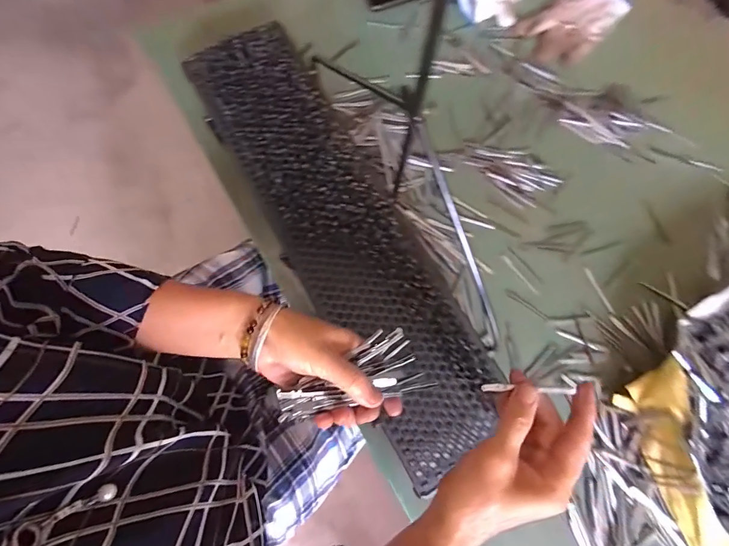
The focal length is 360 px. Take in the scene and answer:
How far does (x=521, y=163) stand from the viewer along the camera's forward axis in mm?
540

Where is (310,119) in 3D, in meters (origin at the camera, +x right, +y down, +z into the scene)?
(-0.067, -0.190, 0.452)

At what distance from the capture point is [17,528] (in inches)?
7.11

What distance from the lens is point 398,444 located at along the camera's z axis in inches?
15.59

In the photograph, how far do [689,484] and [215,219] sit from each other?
1315mm

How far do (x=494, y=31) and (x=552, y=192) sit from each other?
0.291 m

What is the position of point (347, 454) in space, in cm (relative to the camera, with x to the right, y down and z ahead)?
(-2.4, 25.0, 50.4)

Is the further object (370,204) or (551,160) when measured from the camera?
(551,160)

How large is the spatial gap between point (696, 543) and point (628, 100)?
1.927 ft

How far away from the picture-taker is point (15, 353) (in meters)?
0.210

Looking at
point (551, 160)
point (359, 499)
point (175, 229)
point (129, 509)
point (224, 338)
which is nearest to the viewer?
point (129, 509)

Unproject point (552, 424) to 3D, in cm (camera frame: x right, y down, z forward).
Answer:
(14.5, 11.7, 28.2)

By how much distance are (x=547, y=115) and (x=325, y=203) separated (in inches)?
15.23

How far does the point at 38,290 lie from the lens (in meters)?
0.290

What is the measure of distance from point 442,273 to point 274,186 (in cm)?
24.5

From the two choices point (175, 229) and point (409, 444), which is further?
point (175, 229)

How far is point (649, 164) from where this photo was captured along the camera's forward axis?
1.799 feet

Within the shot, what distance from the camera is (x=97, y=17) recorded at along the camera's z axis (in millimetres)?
1351

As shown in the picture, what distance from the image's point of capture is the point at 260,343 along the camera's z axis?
0.291 meters

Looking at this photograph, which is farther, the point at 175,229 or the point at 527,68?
the point at 175,229

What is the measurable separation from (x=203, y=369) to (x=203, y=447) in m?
0.152

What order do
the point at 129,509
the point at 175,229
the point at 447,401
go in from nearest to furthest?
the point at 129,509 → the point at 447,401 → the point at 175,229

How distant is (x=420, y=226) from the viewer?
0.507 m
